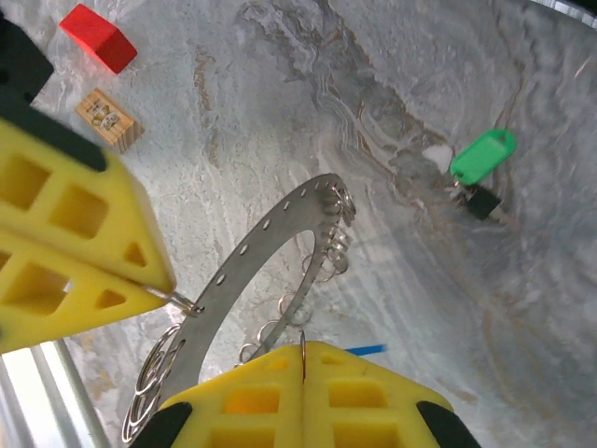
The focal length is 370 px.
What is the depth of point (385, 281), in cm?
23.2
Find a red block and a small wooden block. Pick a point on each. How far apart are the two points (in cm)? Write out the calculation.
Red block: pixel (98, 38), depth ~ 30.9 cm
Small wooden block: pixel (108, 118), depth ~ 30.2 cm
Gap across the image ~ 7.1 cm
Depth gap = 30.9 - 30.2 = 0.7 cm
Total distance = sqrt(gap across the image**2 + depth gap**2) = sqrt(7.1**2 + 0.7**2) = 7.1 cm
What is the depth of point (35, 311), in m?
0.080
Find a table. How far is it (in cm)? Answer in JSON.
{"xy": [401, 261], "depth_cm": 23.4}
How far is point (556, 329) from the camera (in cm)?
20.6
